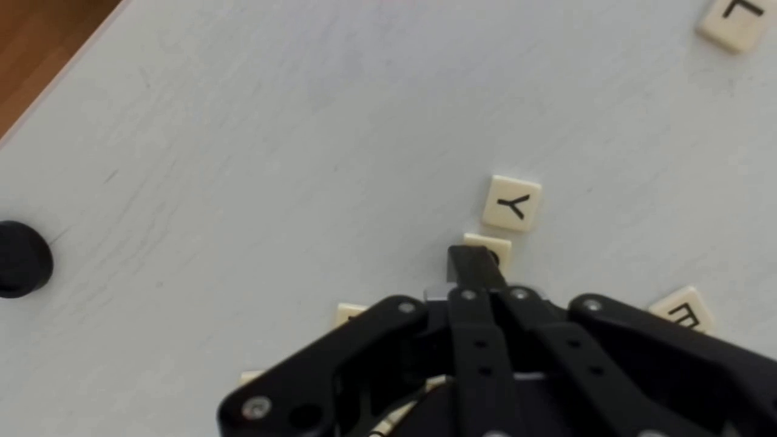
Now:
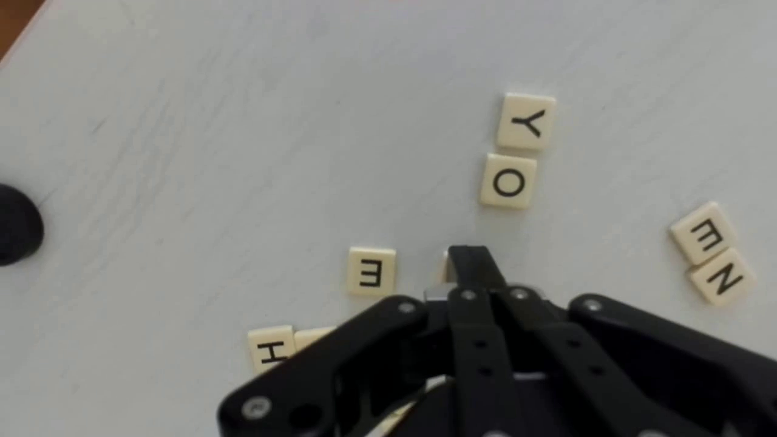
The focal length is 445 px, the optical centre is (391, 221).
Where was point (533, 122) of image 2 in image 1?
[517, 205]
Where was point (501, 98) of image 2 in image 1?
[489, 179]
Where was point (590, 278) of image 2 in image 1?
hidden
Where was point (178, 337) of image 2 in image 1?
[170, 374]
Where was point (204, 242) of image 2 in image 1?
[200, 289]
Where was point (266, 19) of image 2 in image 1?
[272, 91]
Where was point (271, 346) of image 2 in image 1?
hidden
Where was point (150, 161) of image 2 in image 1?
[155, 212]
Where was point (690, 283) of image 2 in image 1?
hidden
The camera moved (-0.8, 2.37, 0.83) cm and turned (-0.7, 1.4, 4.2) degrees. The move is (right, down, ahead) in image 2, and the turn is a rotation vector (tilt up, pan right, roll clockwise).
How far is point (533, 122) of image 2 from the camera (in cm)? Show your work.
Same point in image 1: (517, 205)
Lens distortion: small
With the camera's turn undone = (517, 205) rotated by (0.7, -1.4, -4.2) degrees = (504, 191)
Disparity in y = 191 − 122 = 69 px
Pixels from centre = 191 − 221 = -30 px
Depth = (focal length × move down − pixels from centre × move ahead) ÷ disparity = (445 × 2.37 − (-30) × 0.83) ÷ 69 = (1054.65 − (-24.9)) ÷ 69 = 1079.55 ÷ 69 = 15.6 cm
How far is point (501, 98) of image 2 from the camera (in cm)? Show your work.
Same point in image 1: (489, 179)
Lens distortion: small
With the camera's turn undone = (489, 179) rotated by (0.7, -1.4, -4.2) degrees = (474, 167)
Disparity in y = 167 − 98 = 69 px
Pixels from centre = 167 − 221 = -54 px
Depth = (focal length × move down − pixels from centre × move ahead) ÷ disparity = (445 × 2.37 − (-54) × 0.83) ÷ 69 = (1054.65 − (-44.82)) ÷ 69 = 1099.47 ÷ 69 = 15.9 cm
